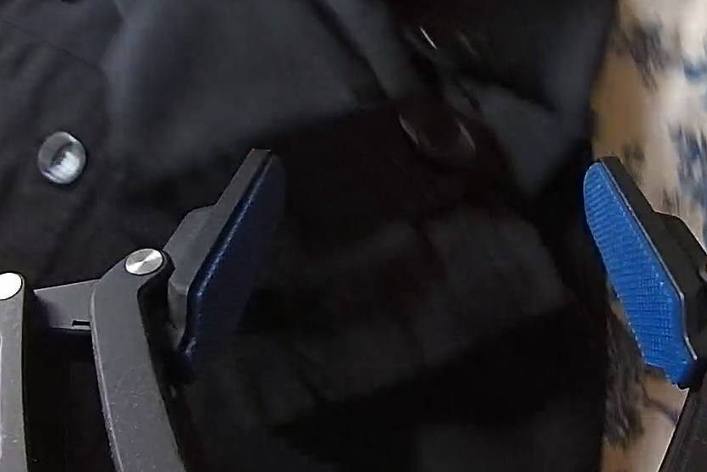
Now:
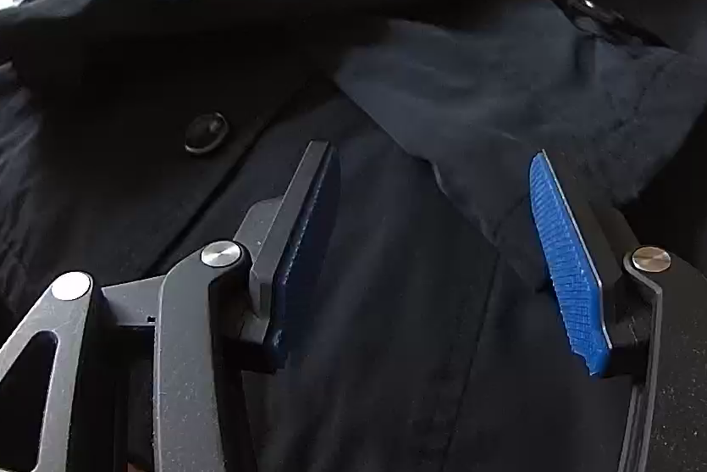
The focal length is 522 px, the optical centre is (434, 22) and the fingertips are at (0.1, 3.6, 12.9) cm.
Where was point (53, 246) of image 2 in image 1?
out of view
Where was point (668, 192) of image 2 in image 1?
[529, 229]
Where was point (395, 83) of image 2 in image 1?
[265, 97]
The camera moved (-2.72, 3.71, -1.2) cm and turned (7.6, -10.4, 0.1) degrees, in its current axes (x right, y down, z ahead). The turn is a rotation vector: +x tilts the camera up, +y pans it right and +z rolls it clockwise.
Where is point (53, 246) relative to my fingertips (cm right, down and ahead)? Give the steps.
Same point in image 1: out of view, so can't triangulate
Estimated depth ≈ 16.5 cm
Right of the camera ≈ -16.4 cm
Down from the camera ≈ 9.7 cm
Offset = (right, down, depth) - fingertips = (-16.4, 9.7, 16.5) - (0.1, 3.6, 12.9) = (-16.5, 6.1, 3.6) cm
If I closed now, would that point be between the fingertips? no
